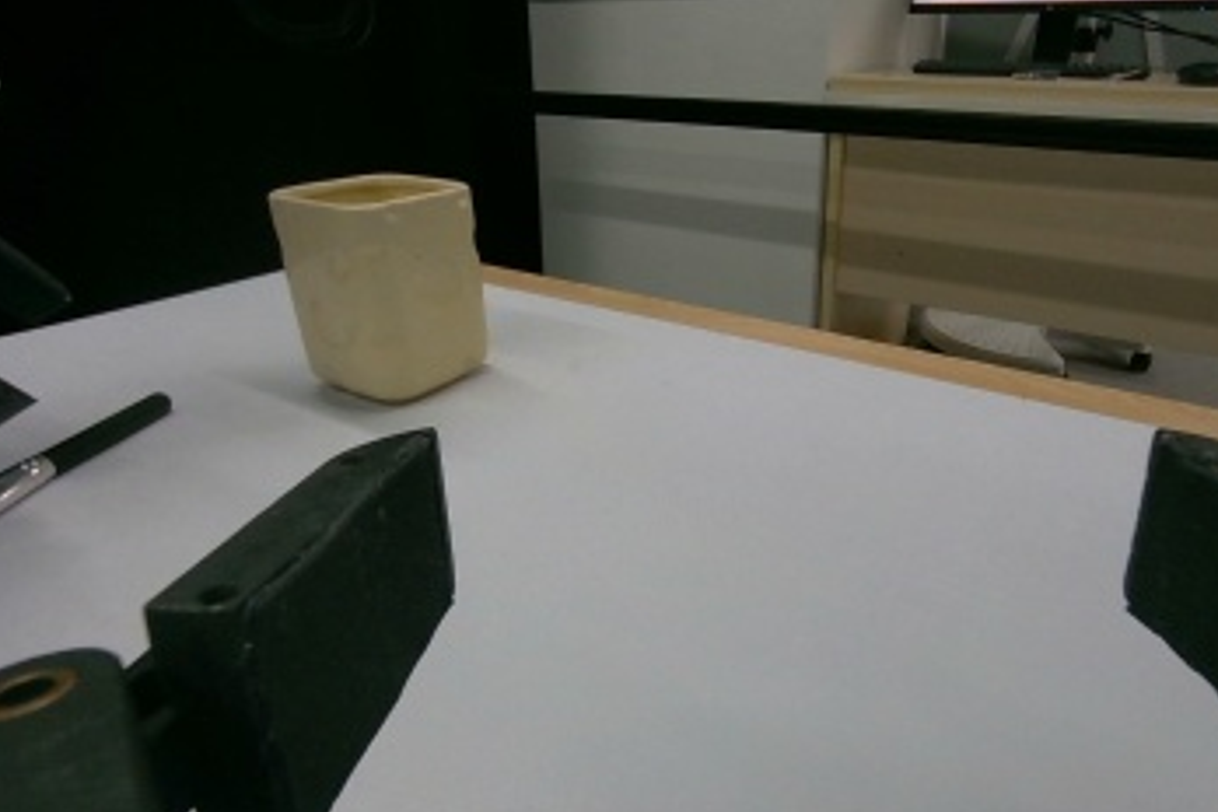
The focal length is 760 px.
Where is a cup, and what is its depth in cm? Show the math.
Location: (372, 229)
Opposite edges: (296, 302), (479, 271)
Apparent size = sqrt((479 - 296)^2 + (302 - 271)^2) = 186 px
Real size: about 9.6 cm
Distance = focal length * real size / apparent size = 760 * 9.6 / 186 = 39.2 cm
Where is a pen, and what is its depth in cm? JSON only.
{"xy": [33, 474], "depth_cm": 33.6}
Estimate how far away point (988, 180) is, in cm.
137.9
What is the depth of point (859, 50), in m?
1.52
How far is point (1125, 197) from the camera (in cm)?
127.5
